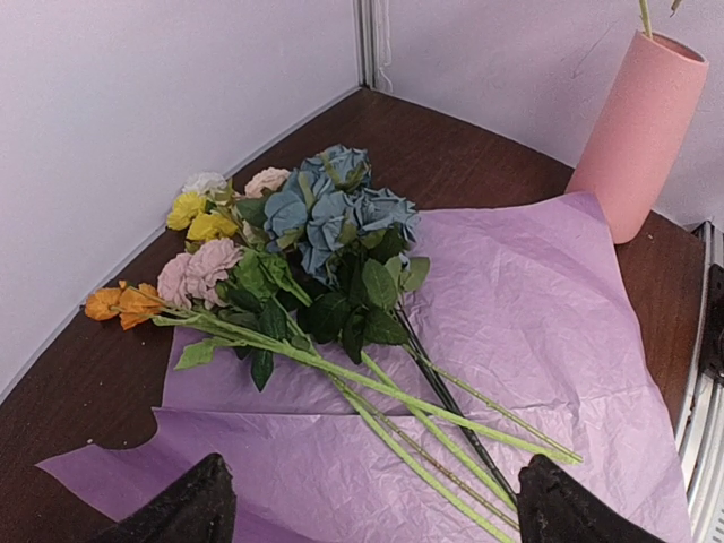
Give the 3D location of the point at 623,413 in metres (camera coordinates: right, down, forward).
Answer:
(0.254, 0.132, 0.312)

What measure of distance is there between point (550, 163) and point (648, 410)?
410 millimetres

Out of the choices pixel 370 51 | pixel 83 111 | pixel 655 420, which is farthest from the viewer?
pixel 370 51

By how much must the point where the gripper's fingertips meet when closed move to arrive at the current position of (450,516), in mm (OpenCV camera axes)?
(67, 151, 192)

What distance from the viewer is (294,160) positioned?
0.578m

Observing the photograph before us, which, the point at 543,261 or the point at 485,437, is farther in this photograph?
the point at 543,261

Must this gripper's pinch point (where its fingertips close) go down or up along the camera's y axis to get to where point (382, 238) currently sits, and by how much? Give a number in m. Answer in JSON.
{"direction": "up", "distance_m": 0.099}

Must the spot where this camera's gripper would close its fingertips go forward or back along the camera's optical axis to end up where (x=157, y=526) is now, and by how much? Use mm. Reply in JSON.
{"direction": "back", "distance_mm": 36}

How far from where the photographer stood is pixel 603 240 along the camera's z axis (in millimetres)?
420

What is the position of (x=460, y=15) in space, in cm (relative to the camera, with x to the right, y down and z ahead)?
(15.2, -45.7, 53.0)

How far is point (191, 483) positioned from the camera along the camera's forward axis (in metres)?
0.074

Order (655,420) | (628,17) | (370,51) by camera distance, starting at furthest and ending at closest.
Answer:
(370,51) > (628,17) > (655,420)

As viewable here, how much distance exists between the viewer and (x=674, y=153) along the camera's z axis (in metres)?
0.324

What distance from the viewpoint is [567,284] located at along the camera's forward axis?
40.3 centimetres

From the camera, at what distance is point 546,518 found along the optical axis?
0.075 m

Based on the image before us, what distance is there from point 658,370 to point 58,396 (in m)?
0.736

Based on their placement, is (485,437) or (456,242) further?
(456,242)

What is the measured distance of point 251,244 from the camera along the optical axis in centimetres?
43.2

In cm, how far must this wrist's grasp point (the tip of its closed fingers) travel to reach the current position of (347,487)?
24.7

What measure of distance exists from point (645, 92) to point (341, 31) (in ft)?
1.779

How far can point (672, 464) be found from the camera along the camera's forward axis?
0.900 ft

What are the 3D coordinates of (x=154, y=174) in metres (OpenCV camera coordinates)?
(-0.310, -0.154, 0.468)

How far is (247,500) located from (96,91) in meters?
0.481

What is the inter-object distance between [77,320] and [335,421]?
1.291ft

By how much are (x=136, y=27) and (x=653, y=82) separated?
22.97 inches

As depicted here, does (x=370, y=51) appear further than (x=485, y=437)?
Yes

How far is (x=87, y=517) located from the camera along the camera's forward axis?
0.909 feet
